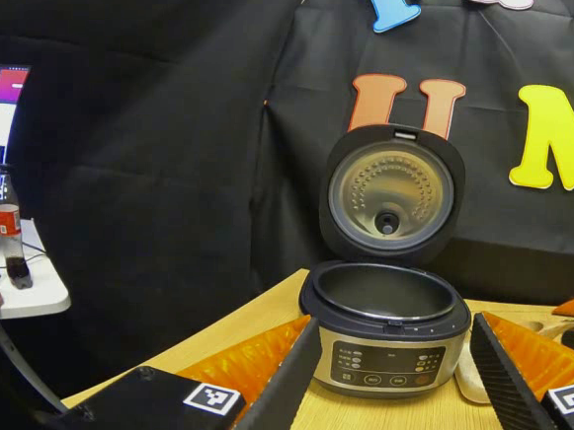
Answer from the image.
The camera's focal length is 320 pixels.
Prompt: Compare the point at 533,294 with the rice cooker located at 386,328: which one is closer to the camera?
Response: the rice cooker located at 386,328

Prompt: In this picture, how far from the camera is the point at 314,173? (Unit: mm)
Response: roughly 850 millimetres

Prompt: Check whether the distance from the camera to the point at 319,302 is below 800 millimetres. (Y/N)
Response: Y

Prompt: What's the depth of the point at 505,21 in this frame? (Unit: mm)
Response: roughly 522 millimetres

Prompt: What's the depth to the point at 345,392? (Unit: mm)
Response: roughly 316 millimetres

